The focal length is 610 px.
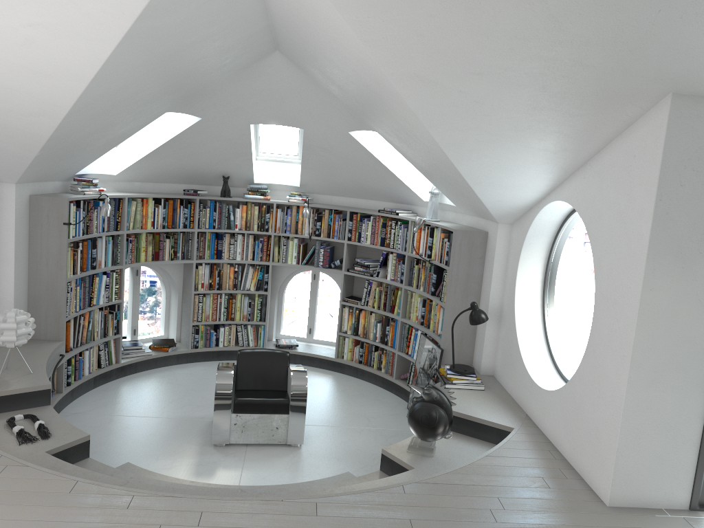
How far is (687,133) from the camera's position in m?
3.40

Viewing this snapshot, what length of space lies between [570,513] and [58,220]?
485 cm

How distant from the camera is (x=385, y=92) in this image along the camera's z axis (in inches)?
149

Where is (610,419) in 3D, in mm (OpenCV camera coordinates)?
(1582, 1060, 3725)

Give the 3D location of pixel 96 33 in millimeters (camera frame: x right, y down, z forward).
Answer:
(-1295, -1077, 3091)

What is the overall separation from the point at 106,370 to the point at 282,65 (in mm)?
3755

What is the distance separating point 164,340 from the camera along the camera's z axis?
24.4 feet

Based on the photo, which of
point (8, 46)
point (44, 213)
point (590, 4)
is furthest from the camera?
point (44, 213)

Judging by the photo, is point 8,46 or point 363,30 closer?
point 363,30

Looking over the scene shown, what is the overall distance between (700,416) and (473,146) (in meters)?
2.17

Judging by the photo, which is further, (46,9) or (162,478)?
(162,478)

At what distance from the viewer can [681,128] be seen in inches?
133

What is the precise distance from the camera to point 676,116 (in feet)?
11.1

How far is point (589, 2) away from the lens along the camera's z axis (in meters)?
2.68

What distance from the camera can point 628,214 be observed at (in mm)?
3698

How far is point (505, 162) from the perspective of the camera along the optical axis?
4.36 m

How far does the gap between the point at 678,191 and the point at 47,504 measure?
12.6ft

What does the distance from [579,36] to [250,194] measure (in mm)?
5155

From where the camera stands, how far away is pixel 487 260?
19.5ft

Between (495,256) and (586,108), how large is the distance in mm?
2344

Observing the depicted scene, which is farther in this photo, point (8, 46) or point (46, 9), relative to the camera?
point (8, 46)

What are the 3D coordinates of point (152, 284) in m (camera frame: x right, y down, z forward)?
(-8.62, 1.69, 26.29)

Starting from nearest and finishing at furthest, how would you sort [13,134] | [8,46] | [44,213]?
[8,46], [13,134], [44,213]
